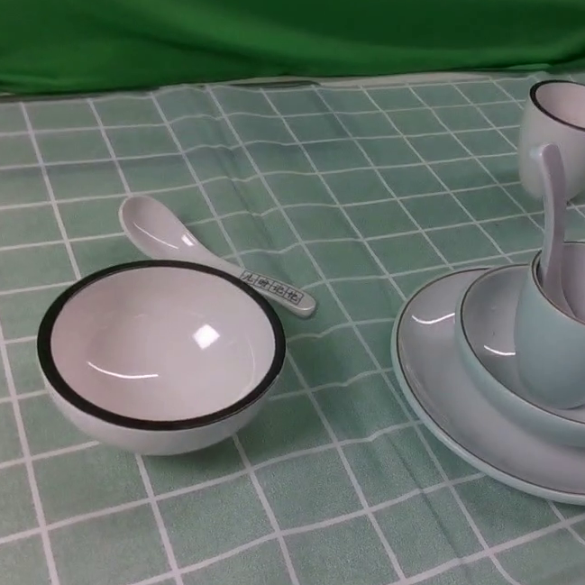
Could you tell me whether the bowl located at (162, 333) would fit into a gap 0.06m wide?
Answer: No.
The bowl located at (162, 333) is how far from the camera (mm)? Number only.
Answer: 425
